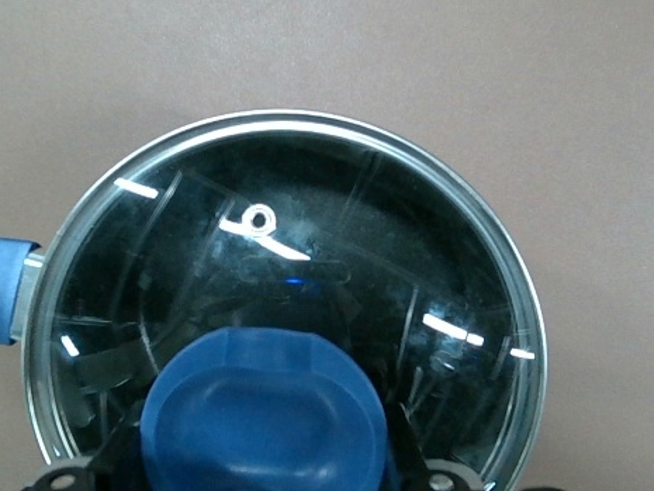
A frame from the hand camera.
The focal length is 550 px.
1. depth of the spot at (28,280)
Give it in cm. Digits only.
17.3
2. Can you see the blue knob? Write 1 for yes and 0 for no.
1
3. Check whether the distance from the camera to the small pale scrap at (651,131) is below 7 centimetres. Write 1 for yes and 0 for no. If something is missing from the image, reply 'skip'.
skip
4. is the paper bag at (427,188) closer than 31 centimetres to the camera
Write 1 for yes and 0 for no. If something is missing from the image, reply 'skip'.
skip
